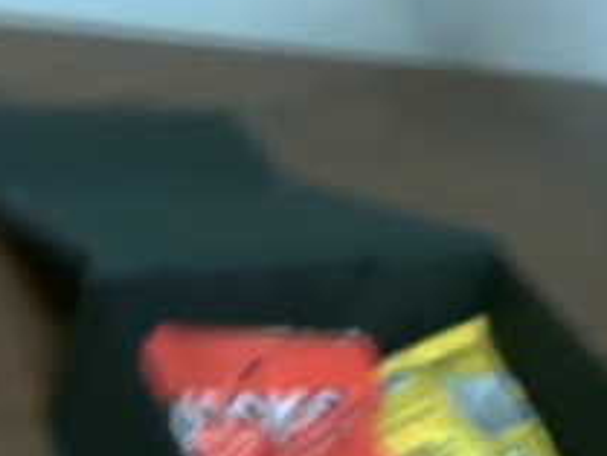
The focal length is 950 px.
- greater camera distance (the surface at (431, 97), the surface at (451, 413)): the surface at (431, 97)
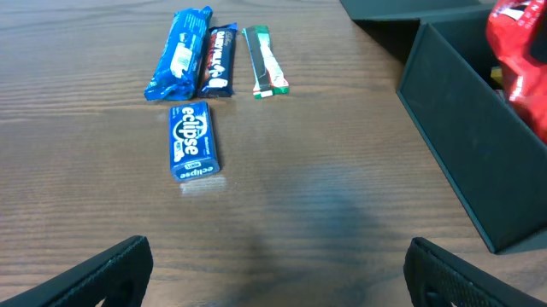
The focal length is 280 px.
- greater camera distance (the surface at (6, 234), the surface at (37, 55)): the surface at (37, 55)
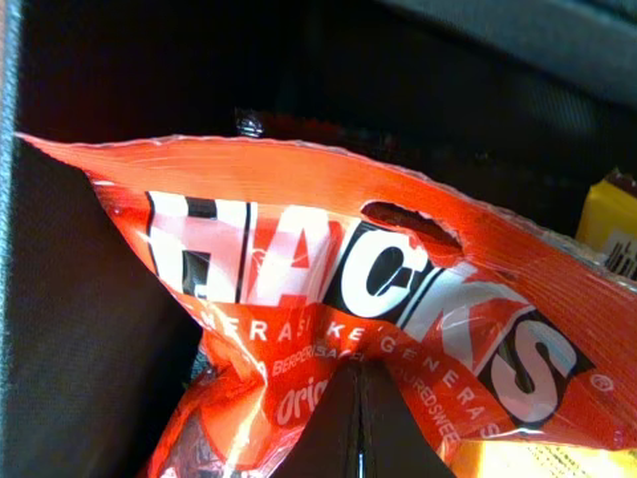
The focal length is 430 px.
- greater camera distance (the surface at (489, 106), the surface at (51, 312)): the surface at (489, 106)
